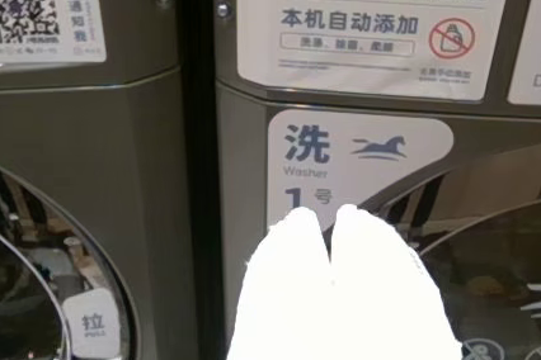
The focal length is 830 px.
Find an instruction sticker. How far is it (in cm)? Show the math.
Pixel: (354, 27)
Edges: (238, 17), (495, 36)
Span in pixels = sqrt((495 - 238)^2 + (36 - 17)^2) = 258 px
Physical span: about 19.2 cm
Depth = focal length * physical span / span in pixels = 830 * 19.2 / 258 = 61.8 cm
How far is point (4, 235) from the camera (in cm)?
79.6
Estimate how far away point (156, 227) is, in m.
0.808
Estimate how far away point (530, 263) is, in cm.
79.2
